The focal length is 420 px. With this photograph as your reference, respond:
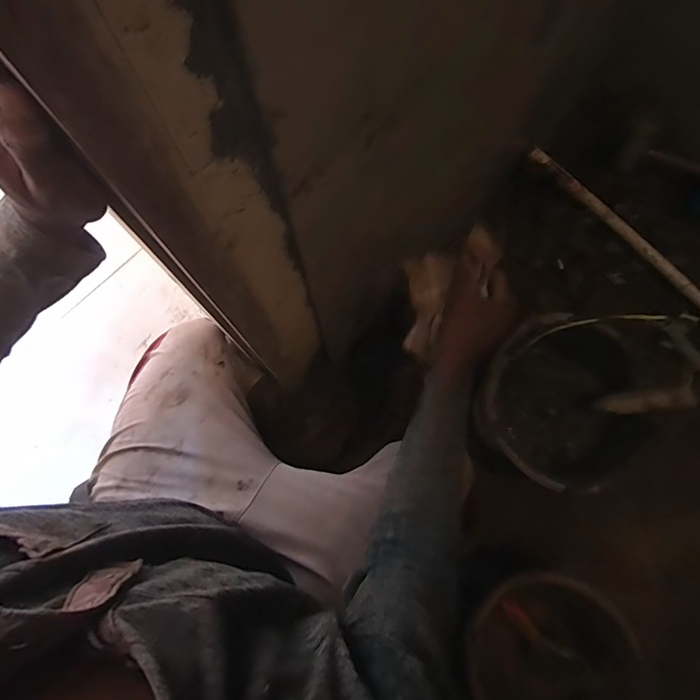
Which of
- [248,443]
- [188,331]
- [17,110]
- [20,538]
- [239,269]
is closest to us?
[17,110]

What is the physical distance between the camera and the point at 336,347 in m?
0.921

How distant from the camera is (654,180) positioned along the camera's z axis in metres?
0.973

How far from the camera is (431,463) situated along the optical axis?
0.455m

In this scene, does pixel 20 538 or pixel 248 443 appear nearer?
pixel 20 538

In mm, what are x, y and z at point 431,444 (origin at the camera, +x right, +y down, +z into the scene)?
(89, 104, 462)

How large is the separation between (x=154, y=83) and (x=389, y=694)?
1.218 ft

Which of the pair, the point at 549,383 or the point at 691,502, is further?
the point at 691,502

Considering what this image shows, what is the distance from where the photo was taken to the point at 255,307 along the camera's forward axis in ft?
1.653

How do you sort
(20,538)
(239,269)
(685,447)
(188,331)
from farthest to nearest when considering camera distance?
(685,447) > (188,331) > (239,269) > (20,538)

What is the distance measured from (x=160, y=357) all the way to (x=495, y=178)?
0.811 m

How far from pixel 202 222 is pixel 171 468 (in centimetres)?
38.6

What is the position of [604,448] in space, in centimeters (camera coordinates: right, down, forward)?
(42.1, 16.3, 69.8)

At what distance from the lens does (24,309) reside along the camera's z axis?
0.334 meters

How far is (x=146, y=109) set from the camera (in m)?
0.239

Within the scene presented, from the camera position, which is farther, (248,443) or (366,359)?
(366,359)

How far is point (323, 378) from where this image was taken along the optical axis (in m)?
0.920

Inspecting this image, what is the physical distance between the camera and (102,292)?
0.880 m

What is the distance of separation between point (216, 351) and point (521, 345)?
48.2 cm

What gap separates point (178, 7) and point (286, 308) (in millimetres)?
378

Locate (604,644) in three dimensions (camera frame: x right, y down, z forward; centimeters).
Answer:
(41.0, 47.4, 67.9)

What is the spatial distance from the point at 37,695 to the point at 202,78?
0.314m

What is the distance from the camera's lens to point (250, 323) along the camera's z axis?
0.523 m
